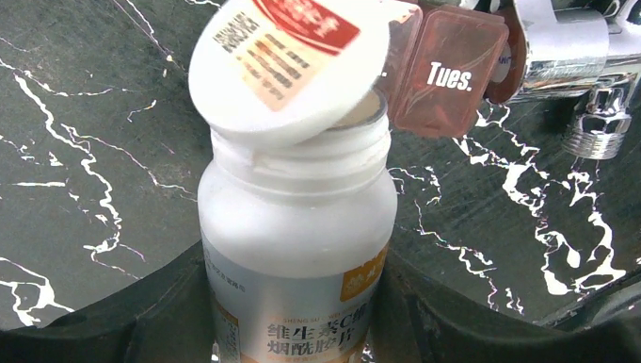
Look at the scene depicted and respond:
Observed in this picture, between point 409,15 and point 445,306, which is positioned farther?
point 409,15

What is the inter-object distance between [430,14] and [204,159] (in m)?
0.095

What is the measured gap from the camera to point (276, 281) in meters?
0.087

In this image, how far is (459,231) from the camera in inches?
7.78

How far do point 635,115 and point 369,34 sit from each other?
163 millimetres

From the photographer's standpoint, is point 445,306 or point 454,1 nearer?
point 445,306

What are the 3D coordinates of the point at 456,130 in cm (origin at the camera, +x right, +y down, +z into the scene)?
(4.7, -1.7, 14.3)

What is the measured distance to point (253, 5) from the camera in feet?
0.265

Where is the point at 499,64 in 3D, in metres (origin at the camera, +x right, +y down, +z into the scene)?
(0.059, -0.038, 0.138)

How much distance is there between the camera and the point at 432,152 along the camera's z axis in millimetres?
172

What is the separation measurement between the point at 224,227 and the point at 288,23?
0.141ft

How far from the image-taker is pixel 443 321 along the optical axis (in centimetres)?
7.4

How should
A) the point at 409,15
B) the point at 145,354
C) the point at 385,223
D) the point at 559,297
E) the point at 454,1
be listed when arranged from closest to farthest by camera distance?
the point at 145,354 < the point at 385,223 < the point at 409,15 < the point at 454,1 < the point at 559,297

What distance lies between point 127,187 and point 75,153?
2.2 centimetres

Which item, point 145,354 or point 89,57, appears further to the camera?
point 89,57

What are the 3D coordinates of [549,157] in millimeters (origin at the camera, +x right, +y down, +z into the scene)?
(100, -10, 183)

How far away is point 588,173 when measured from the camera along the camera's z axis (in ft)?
0.626

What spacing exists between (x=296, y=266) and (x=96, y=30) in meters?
0.105

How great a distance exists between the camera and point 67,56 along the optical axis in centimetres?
13.1

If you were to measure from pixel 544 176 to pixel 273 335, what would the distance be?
150 mm

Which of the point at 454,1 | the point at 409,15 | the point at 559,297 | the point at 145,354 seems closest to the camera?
the point at 145,354

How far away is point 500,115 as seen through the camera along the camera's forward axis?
16.9 centimetres

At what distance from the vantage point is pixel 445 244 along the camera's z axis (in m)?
0.201
